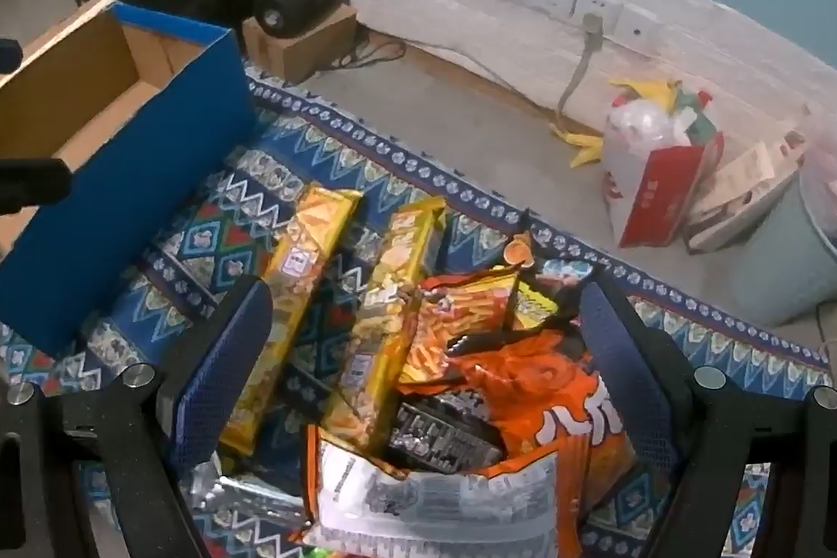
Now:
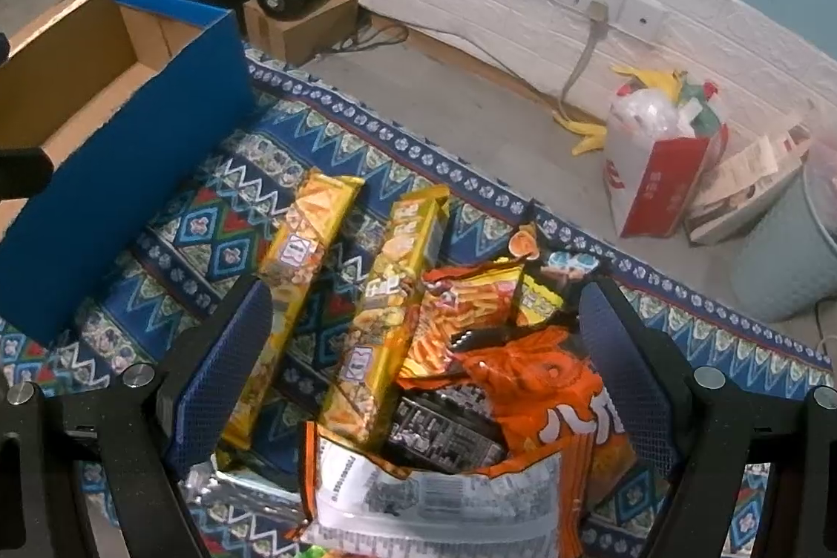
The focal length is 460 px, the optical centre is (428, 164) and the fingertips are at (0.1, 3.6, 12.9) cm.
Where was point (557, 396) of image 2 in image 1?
[553, 398]
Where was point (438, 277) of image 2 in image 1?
[434, 284]
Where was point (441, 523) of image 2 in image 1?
[441, 523]
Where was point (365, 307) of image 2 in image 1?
[364, 316]
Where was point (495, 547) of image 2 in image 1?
[494, 548]
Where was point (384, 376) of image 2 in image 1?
[384, 382]
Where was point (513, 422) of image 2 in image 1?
[511, 425]
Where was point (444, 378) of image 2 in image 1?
[443, 383]
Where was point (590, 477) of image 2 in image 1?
[587, 478]
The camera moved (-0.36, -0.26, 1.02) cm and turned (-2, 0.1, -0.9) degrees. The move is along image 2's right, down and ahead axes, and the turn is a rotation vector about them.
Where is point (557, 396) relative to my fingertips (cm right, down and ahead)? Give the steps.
Match in image 1: (553, 398)
Lens distortion: large, but it has little effect on this depth
Without the rotation = (553, 398) rotated by (2, -0.1, 0.9) degrees = (547, 380)
Parallax in y = 380 - 396 = -16 px
Pixels from centre = 380 - 164 = 216 px
Depth = (focal length × move down - pixels from centre × move ahead) / parallax = (460 × (-0.26) - 216 × 1.02) / (-16) = (-119.6 - 220.32) / (-16) = -339.92 / (-16) = 21.2 cm
Right of the camera ≈ 6.8 cm
Down from the camera ≈ 12.1 cm
Offset = (right, down, depth) - fingertips = (6.8, 12.1, 21.2) - (0.1, 3.6, 12.9) = (6.7, 8.5, 8.3) cm
Between the fingers? no
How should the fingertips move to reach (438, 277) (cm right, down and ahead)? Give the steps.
Match in image 1: (434, 284)
Lens distortion: too large to triangulate
Depth ≈ 27.0 cm
Right of the camera = (x - centre x) × depth / focal length = (438 - 428) × 27.0 / 460 = 0.6 cm
Down from the camera = (y - centre y) × depth / focal length = (277 - 164) × 27.0 / 460 = 6.6 cm
Offset = (right, down, depth) - fingertips = (0.6, 6.6, 27.0) - (0.1, 3.6, 12.9) = (0.5, 3.0, 14.1) cm
Between the fingers? no
